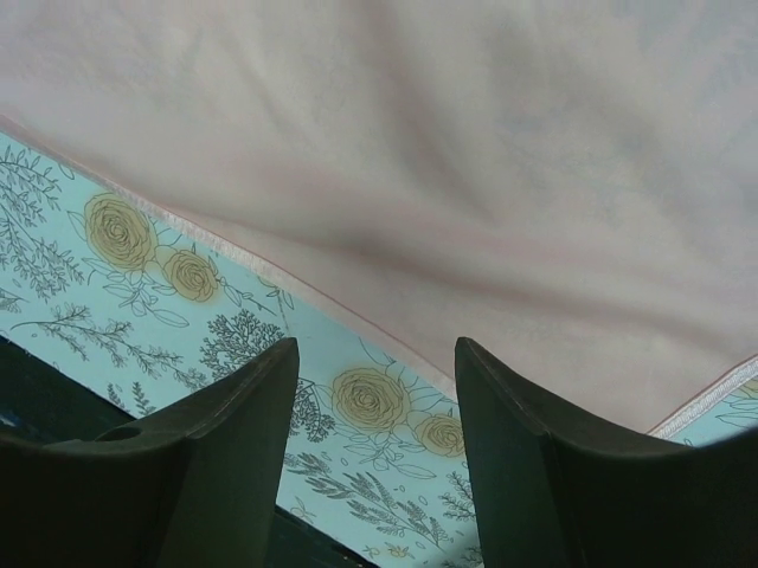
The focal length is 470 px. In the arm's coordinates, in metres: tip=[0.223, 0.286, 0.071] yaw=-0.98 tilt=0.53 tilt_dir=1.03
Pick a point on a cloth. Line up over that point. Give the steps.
Cloth: at (522, 176)
Where the gripper would land: (408, 284)
Offset right in the picture ≈ 0.042 m
Offset up in the picture ≈ 0.048 m
Picture right, in the arm's axes = (cos(yaw), sin(yaw)) = (cos(-0.98), sin(-0.98)) = (0.557, -0.830)
Picture up, in the arm's axes = (-sin(yaw), cos(yaw)) = (0.830, 0.557)
Move = offset right · picture right + offset up · picture up = 0.042 · (0.557, -0.830) + 0.048 · (0.830, 0.557) = (0.063, -0.008) m
New position = tip + move = (0.223, 0.286) + (0.063, -0.008) = (0.286, 0.278) m
Distance to move = √(0.063² + (-0.008)²) = 0.064 m
Already lined up (within 0.02 m)? 0.064 ≥ 0.02, so no
